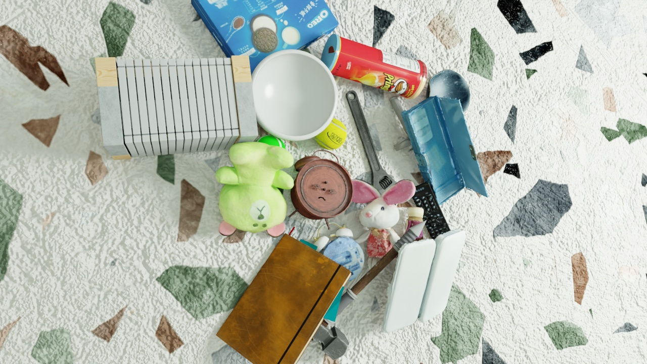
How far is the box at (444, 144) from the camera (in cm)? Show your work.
Opposite edges: (427, 98), (456, 193)
True size parallel to the image plane ≈ 20.9 cm
Size in pixels = √((456 - 427)² + (193 - 98)²) = 99 px
Focal length ≈ 460 px
Depth = focal length · true size / size in pixels = 460 · 20.9 / 99 = 97.1 cm
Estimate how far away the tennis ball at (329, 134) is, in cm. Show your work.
Opposite edges: (343, 124), (321, 147)
True size parallel to the image plane ≈ 6.5 cm
Size in pixels = √((343 - 321)² + (147 - 124)²) = 32 px
Depth = focal length · true size / size in pixels = 460 · 6.5 / 32 = 93.4 cm
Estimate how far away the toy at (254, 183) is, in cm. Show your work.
Opposite edges: (254, 141), (254, 232)
True size parallel to the image plane ≈ 17.0 cm
Size in pixels = 232 - 141 = 91 px
Depth = focal length · true size / size in pixels = 460 · 17.0 / 91 = 85.9 cm
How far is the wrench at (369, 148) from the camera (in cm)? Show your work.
Opposite edges: (345, 94), (386, 188)
True size parallel to the image plane ≈ 22.3 cm
Size in pixels = √((386 - 345)² + (188 - 94)²) = 103 px
Depth = focal length · true size / size in pixels = 460 · 22.3 / 103 = 99.6 cm
